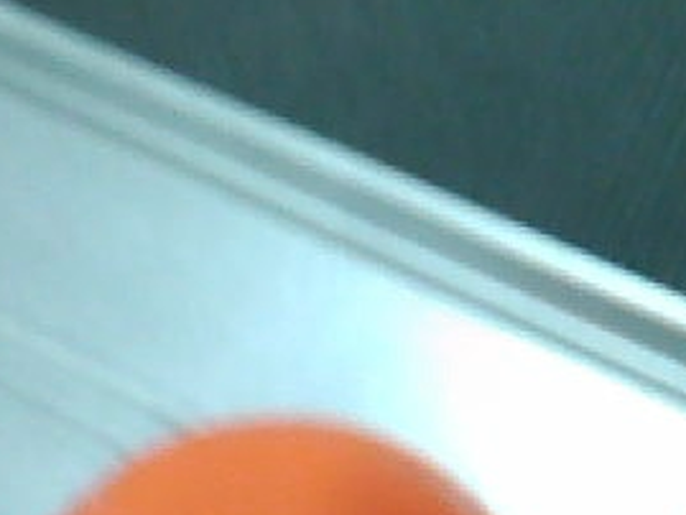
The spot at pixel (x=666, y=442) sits 7.2 in from the camera.
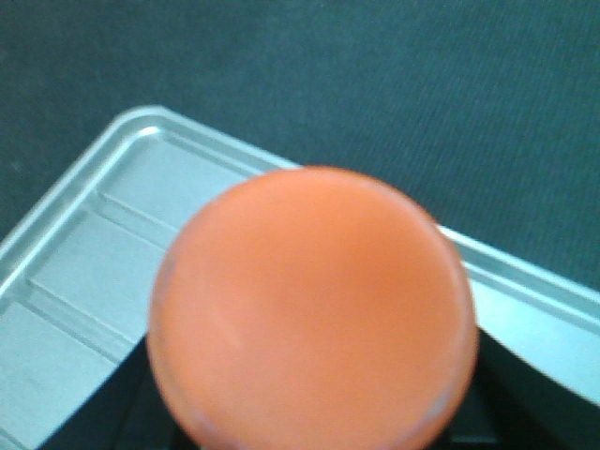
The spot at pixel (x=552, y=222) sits 7.4 in from the camera.
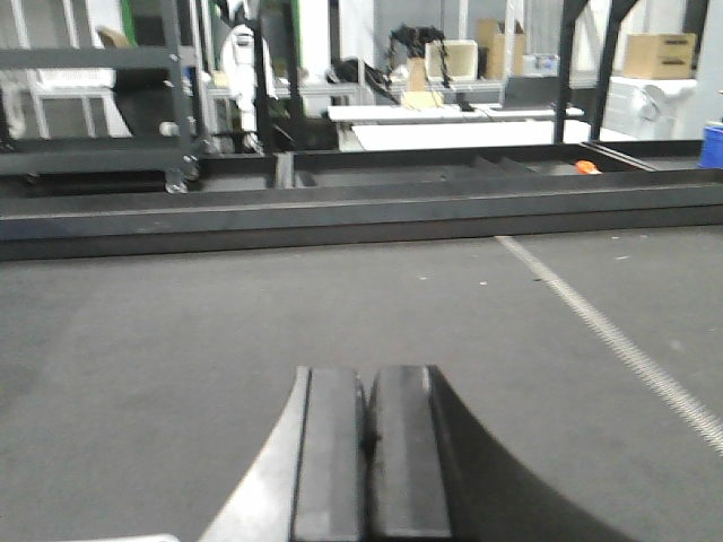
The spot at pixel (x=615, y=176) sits 49.6 in from the camera.
